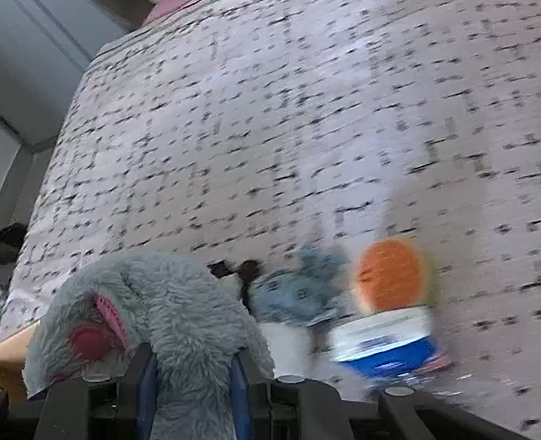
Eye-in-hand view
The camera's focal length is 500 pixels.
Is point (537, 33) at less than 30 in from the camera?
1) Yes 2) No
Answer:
1) Yes
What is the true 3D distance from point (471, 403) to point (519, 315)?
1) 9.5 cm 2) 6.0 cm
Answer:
2) 6.0 cm
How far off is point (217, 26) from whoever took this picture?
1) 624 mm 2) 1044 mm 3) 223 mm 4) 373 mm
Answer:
1) 624 mm
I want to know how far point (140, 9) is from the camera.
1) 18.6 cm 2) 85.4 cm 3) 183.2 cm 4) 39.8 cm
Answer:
2) 85.4 cm
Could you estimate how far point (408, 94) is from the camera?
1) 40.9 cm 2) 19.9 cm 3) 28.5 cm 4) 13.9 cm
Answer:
1) 40.9 cm
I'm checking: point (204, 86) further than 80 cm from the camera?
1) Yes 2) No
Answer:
2) No
